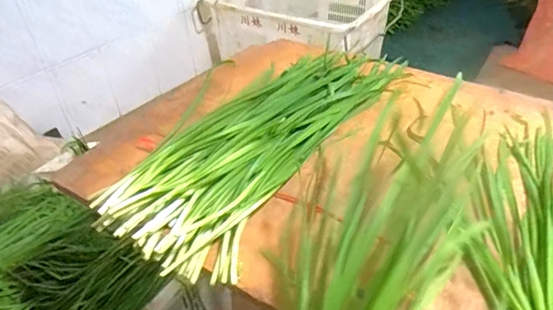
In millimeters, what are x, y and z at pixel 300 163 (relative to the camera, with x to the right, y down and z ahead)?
(28, 9, 492)

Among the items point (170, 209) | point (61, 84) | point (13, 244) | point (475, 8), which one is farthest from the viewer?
point (475, 8)

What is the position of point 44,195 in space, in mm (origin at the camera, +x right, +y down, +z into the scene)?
(-475, 83, 880)

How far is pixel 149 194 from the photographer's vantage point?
0.437 metres

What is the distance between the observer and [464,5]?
98.83 inches

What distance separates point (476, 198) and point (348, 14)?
1612mm

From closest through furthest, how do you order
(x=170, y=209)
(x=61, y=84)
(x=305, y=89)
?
(x=170, y=209) → (x=305, y=89) → (x=61, y=84)

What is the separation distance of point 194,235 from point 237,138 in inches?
5.09

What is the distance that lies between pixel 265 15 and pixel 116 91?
2.196 ft

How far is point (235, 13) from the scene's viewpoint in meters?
1.648

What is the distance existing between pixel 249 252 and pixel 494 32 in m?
2.309

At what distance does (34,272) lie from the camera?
670 millimetres

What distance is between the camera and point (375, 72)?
24.95 inches

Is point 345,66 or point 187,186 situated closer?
point 187,186

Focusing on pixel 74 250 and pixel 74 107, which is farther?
pixel 74 107

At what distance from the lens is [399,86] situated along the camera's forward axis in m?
0.617

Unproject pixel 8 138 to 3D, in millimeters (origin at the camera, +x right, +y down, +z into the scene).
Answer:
(-748, -46, 1199)

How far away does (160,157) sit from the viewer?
487 mm

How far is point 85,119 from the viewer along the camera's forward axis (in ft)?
5.532

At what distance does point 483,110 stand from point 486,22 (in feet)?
6.734

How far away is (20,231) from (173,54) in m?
1.226

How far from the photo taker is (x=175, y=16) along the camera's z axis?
5.723ft

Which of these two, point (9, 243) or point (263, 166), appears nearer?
point (263, 166)
